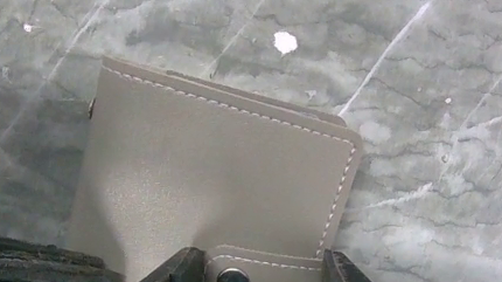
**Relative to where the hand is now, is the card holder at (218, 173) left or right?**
left

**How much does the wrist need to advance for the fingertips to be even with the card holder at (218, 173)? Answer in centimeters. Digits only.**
2.0

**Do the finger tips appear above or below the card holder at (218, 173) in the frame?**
below

